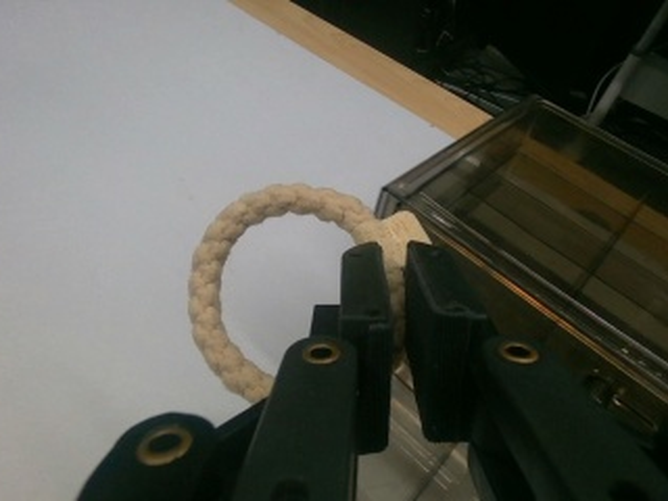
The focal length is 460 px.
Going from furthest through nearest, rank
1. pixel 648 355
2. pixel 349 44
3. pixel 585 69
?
1. pixel 585 69
2. pixel 349 44
3. pixel 648 355

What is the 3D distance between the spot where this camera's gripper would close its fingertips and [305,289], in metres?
0.157

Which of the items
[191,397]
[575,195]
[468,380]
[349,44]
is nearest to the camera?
[468,380]

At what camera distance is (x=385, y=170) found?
347 millimetres

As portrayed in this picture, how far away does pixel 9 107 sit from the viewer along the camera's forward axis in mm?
341

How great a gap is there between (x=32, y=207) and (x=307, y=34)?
363 mm

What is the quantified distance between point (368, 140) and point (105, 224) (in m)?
0.204

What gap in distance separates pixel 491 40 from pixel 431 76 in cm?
34.6

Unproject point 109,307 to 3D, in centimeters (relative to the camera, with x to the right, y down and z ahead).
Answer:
(-11.9, 3.0, 24.3)

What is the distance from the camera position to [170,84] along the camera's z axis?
388 mm

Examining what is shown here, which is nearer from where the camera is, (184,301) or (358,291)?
(358,291)

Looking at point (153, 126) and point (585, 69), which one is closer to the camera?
point (153, 126)

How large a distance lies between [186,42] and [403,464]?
417 millimetres

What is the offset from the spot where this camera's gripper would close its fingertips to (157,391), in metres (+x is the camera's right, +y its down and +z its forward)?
(-0.095, 0.061, 0.105)

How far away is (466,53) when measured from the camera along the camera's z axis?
1983 mm

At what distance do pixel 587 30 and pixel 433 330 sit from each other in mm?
1930

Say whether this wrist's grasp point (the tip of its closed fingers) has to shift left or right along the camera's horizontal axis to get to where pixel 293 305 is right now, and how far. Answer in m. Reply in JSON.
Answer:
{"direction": "left", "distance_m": 0.034}

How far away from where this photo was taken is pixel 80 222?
27.8cm

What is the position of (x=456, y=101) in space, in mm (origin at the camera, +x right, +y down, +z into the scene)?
(126, -154, 465)

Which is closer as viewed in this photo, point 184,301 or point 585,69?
point 184,301

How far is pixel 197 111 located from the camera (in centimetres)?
36.8

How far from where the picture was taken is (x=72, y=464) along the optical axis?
7.57 inches

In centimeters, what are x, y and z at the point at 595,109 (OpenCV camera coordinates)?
(87.3, -47.0, 148.2)

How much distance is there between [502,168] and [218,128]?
0.714 ft

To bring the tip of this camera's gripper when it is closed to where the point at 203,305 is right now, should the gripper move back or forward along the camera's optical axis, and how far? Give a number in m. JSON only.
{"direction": "back", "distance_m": 0.018}

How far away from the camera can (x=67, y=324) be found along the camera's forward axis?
0.233 meters

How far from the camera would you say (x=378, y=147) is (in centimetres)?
36.5
